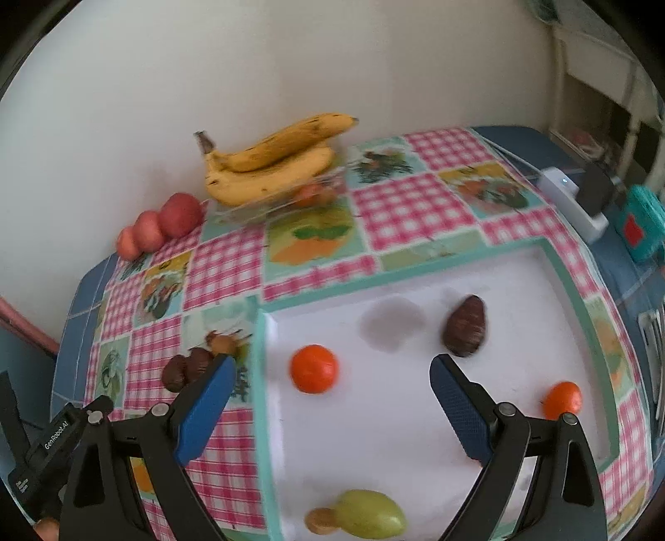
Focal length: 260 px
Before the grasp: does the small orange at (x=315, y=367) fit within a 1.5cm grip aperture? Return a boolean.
False
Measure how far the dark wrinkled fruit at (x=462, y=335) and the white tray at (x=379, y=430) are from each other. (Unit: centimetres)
9.7
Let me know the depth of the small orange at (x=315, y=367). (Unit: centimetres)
18.3
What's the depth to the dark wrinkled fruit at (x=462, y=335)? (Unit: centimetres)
16.7
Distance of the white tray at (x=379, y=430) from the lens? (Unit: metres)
0.173
